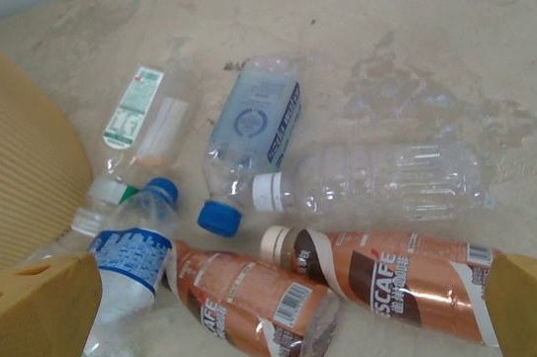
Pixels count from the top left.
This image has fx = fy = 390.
Scanning the photo from the right edge inward, does the blue-capped bottle at x=254, y=130 show up later than the brown-labelled bottle at x=418, y=280?
(A) no
(B) yes
B

To get closer to the brown-labelled bottle at x=418, y=280, which way should the gripper slide sideways in the camera's view, left or right?
(A) left
(B) right
B

